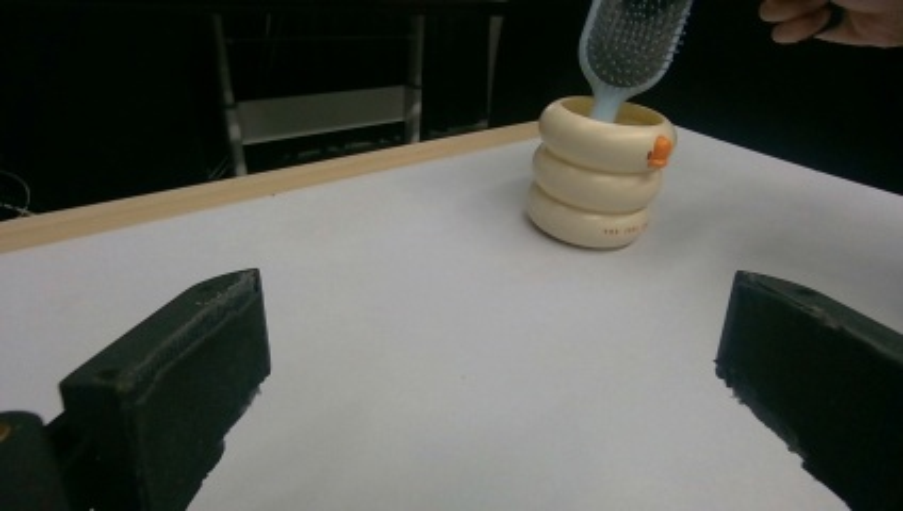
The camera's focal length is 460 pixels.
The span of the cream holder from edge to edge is 0.097 metres.
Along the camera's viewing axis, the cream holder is 0.324 metres out.
